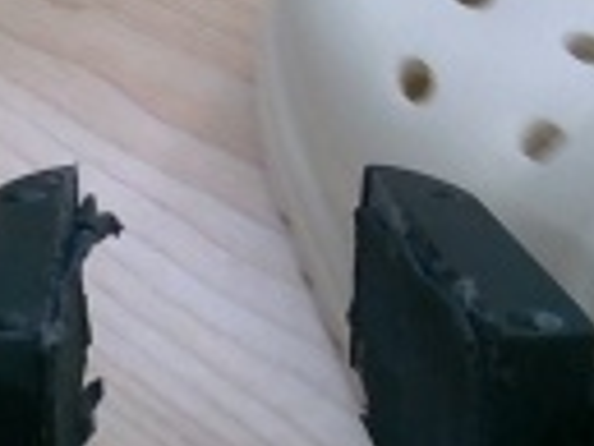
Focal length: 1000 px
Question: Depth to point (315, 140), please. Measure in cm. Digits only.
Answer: 19.4

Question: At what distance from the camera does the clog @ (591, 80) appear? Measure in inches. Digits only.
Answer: 6.4

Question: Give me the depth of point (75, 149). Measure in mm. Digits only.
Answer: 239

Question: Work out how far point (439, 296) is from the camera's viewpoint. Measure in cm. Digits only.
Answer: 8.4

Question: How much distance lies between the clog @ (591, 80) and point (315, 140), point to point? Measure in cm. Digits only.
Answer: 5.3

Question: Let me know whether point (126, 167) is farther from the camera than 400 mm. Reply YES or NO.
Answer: NO.

